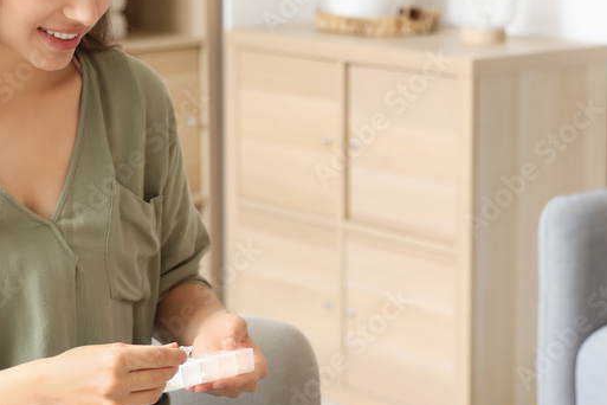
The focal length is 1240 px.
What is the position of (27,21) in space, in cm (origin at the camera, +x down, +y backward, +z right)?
(-19, -129, -29)

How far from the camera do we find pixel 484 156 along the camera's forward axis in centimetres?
277

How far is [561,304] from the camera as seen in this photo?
87.4 inches

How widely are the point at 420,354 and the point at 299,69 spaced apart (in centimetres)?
76

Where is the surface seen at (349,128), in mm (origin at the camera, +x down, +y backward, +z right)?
(-179, -3007, 111)

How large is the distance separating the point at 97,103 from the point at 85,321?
0.26m

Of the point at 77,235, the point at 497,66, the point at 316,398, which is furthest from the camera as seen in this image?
the point at 497,66

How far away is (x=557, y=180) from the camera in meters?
2.93

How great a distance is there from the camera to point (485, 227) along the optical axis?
9.23 feet

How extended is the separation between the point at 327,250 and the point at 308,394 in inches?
60.6

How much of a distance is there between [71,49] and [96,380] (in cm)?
38

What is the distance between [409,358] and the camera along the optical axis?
2.98 meters

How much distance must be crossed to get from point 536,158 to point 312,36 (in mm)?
651

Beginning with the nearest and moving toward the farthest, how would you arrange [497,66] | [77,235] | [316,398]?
[77,235], [316,398], [497,66]

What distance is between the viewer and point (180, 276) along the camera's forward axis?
1540 mm

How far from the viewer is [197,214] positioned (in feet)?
5.25

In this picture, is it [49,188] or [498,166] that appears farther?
[498,166]

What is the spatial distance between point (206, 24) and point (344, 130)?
0.55m

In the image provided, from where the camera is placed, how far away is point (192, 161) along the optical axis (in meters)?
3.34

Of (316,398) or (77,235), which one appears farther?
(316,398)

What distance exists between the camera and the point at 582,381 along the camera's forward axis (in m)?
2.22

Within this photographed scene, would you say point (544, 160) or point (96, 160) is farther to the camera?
point (544, 160)

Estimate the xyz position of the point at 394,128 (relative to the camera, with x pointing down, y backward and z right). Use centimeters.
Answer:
(-17, -290, 21)
